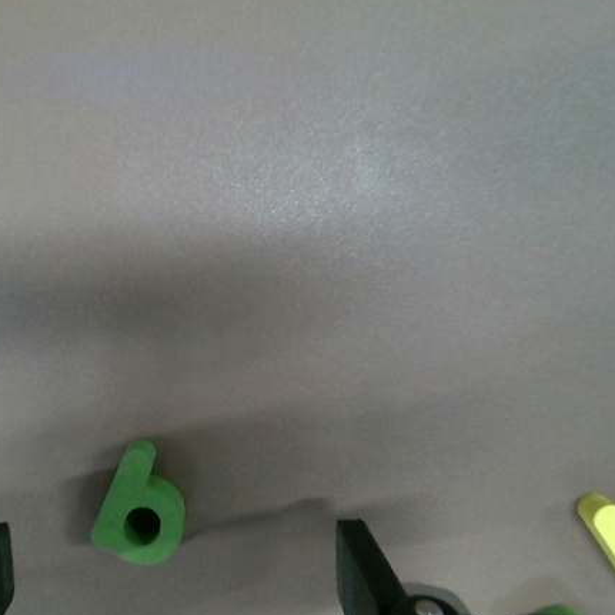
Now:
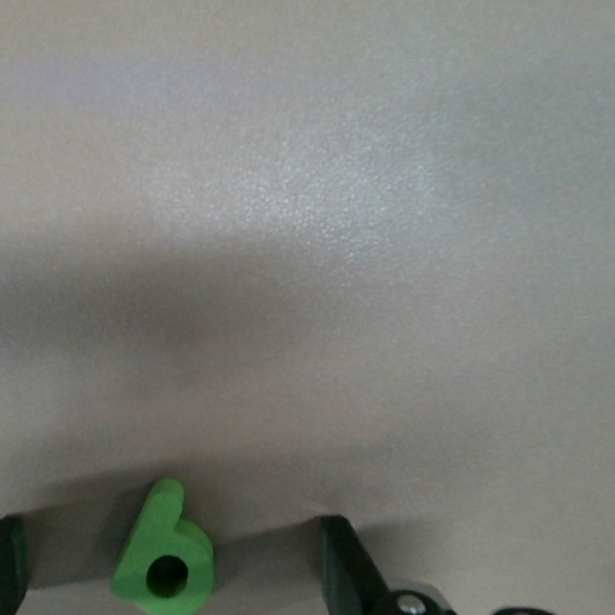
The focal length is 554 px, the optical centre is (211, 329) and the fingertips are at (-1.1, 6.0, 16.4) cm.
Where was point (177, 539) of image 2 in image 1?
[149, 492]
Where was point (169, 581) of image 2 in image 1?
[143, 530]
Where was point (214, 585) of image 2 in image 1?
[184, 534]
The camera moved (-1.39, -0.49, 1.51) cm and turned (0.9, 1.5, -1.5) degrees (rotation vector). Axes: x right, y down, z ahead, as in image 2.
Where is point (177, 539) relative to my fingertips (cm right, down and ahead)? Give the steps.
Match in image 1: (149, 492)
Lens distortion: small
Without the rotation = (149, 492) rotated by (-0.9, -1.5, 1.5) degrees = (130, 500)
Parallax in x = 130 - 177 = -47 px
Pixels from centre = 130 - 211 = -81 px
Depth = (focal length × move right - pixels from centre × move ahead) / parallax = (554 × (-1.39) - (-81) × 1.51) / (-47) = (-770.06 - (-122.31)) / (-47) = -647.75 / (-47) = 13.8 cm
Right of the camera = (x - centre x) × depth / focal length = (177 - 211) × 13.8 / 554 = -0.8 cm
Down from the camera = (y - centre y) × depth / focal length = (539 - 329) × 13.8 / 554 = 5.2 cm
From the fingertips = (right, down, depth) - fingertips = (-0.8, 5.2, 13.8) - (-1.1, 6.0, 16.4) = (0.3, -0.8, -2.6) cm
Is that point where the fingertips would close? yes
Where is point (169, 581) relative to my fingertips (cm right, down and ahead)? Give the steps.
Match in image 1: (143, 530)
Lens distortion: small
Without the rotation = (143, 530) rotated by (-0.9, -1.5, 1.5) degrees = (122, 539)
Parallax in x = 122 - 169 = -47 px
Pixels from centre = 122 - 211 = -89 px
Depth = (focal length × move right - pixels from centre × move ahead) / parallax = (554 × (-1.39) - (-89) × 1.51) / (-47) = (-770.06 - (-134.39)) / (-47) = -635.67 / (-47) = 13.5 cm
Right of the camera = (x - centre x) × depth / focal length = (169 - 211) × 13.5 / 554 = -1.0 cm
Down from the camera = (y - centre y) × depth / focal length = (581 - 329) × 13.5 / 554 = 6.1 cm
From the fingertips = (right, down, depth) - fingertips = (-1.0, 6.1, 13.5) - (-1.1, 6.0, 16.4) = (0.1, 0.1, -2.9) cm
Is that point where the fingertips would close? maybe
